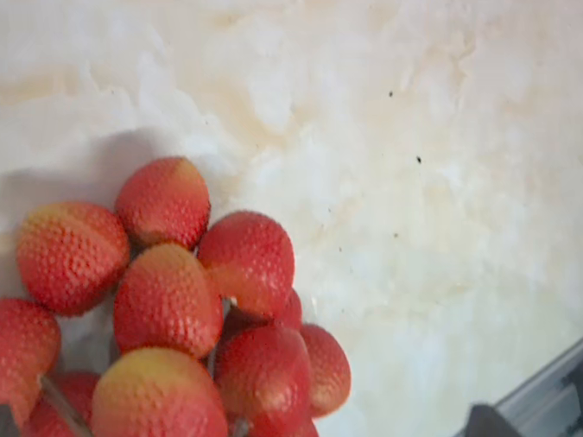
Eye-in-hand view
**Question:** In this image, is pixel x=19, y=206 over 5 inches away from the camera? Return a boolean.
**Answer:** True

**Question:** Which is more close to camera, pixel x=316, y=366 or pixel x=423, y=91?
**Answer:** pixel x=316, y=366

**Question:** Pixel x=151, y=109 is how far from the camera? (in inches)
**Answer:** 9.4

